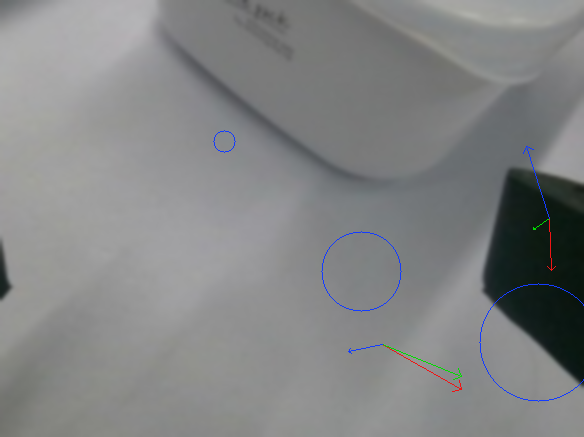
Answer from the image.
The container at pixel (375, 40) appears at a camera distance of 118 mm.
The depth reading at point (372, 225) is 153 mm.
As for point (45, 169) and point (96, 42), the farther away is point (96, 42).
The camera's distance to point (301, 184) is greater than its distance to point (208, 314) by 27 mm.
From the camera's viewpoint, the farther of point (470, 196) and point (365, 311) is point (470, 196).
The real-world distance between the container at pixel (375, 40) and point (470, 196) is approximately 69 mm.
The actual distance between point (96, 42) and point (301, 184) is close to 81 mm.
